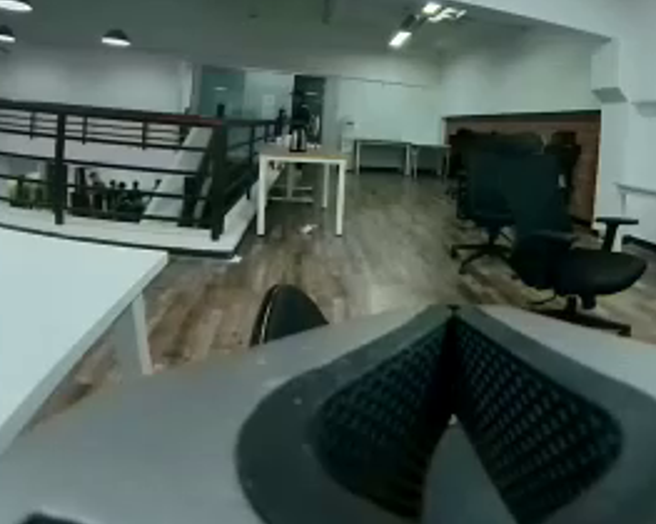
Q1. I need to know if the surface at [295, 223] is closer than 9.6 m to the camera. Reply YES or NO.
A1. YES

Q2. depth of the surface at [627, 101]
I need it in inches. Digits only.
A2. 107.2

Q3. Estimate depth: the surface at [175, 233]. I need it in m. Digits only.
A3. 3.308

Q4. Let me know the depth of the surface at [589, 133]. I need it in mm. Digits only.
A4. 3444

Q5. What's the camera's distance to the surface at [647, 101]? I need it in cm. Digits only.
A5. 248.8

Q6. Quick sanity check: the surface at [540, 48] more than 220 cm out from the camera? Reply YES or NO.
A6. YES

